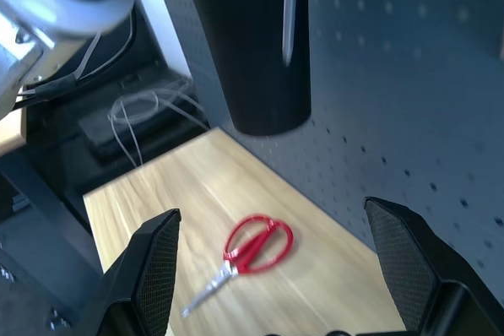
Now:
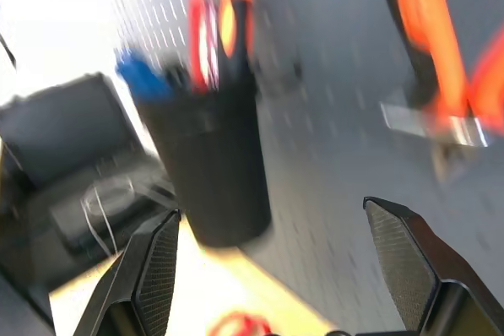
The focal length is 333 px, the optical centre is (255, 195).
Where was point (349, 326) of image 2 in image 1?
[370, 233]
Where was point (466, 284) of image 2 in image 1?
on the gripper
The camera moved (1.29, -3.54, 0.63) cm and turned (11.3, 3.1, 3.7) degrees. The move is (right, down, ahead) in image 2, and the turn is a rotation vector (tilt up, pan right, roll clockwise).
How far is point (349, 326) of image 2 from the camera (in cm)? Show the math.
Match in image 1: (370, 233)
Lens distortion: small
Corrected for the turn = (370, 233) rotated by (-11.3, -3.1, -3.7) degrees = (359, 293)
Parallax in y = 293 − 326 = -33 px
Pixels from centre = 293 − 195 = 98 px
Depth = (focal length × move down − pixels from centre × move ahead) / parallax = (333 × (-3.54) − 98 × 0.63) / (-33) = (-1178.82 − 61.74) / (-33) = -1240.56 / (-33) = 37.6 cm
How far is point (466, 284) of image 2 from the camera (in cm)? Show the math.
Match in image 1: it moves with the camera, so can't triangulate
Depth by eye ≈ 7.7 cm
